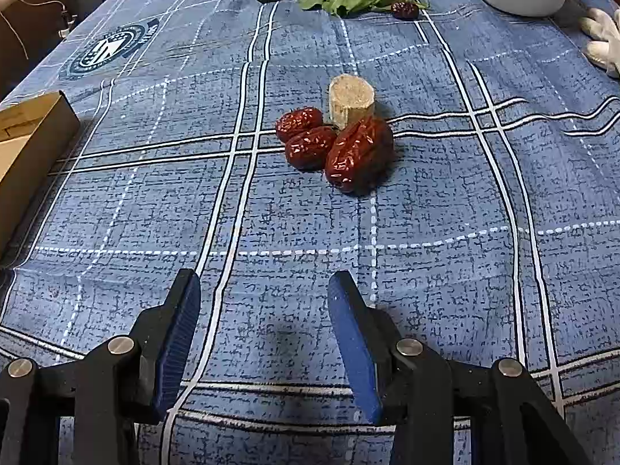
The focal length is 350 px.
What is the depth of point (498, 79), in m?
0.193
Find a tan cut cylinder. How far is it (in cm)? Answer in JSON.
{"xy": [351, 95], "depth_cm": 19.7}
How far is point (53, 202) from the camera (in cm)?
23.5
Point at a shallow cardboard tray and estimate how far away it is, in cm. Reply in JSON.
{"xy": [4, 155], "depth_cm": 30.9}
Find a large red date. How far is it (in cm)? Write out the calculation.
Location: (360, 155)
Endpoints: (336, 139), (386, 169)
Size in the image = √((386 - 336)² + (169 - 139)²) = 58 px
Actual size ≈ 3.0 cm
Depth = focal length · actual size / size in the image = 350 · 3.0 / 58 = 18.1 cm
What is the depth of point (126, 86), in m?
0.305
